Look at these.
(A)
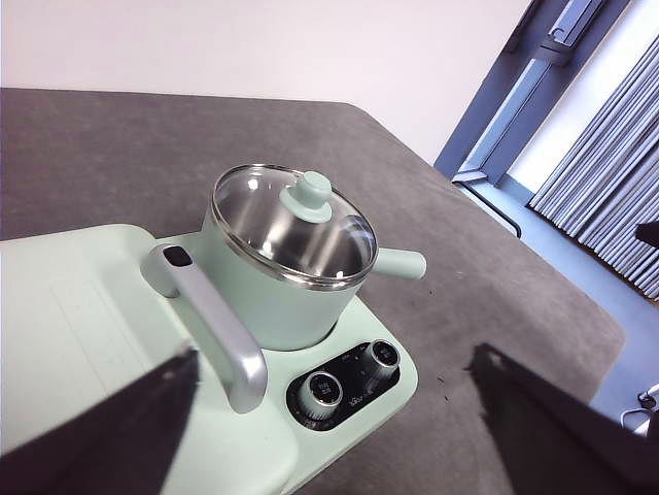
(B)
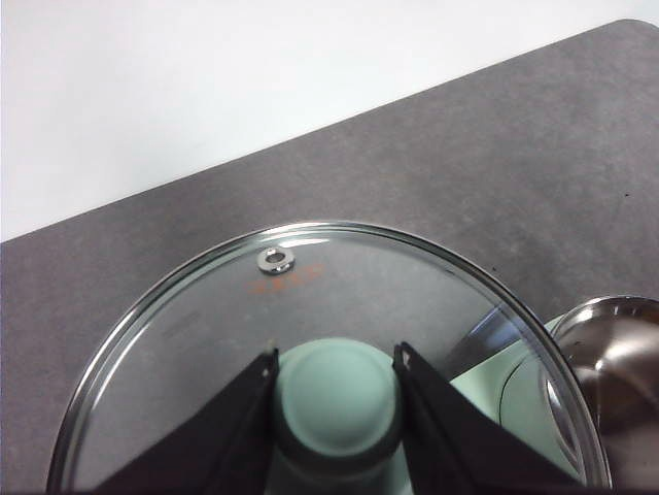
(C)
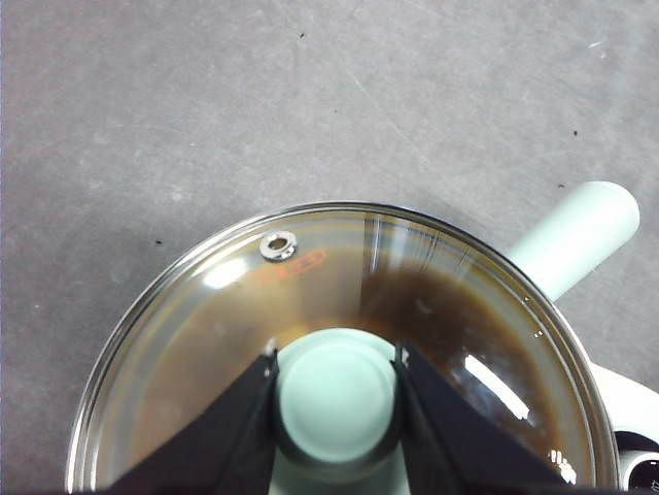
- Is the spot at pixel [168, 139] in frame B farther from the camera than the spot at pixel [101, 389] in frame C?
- Yes
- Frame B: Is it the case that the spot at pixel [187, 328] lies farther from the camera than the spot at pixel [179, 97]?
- No
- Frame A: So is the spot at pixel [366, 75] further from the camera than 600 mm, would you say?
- Yes
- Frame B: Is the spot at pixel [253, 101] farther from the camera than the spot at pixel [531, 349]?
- Yes
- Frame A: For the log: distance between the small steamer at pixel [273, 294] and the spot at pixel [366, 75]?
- 894 mm
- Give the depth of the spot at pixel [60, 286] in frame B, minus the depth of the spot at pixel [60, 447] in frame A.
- 407 mm
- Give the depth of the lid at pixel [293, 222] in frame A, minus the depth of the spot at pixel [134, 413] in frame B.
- 265 mm
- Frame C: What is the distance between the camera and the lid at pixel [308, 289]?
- 165 mm
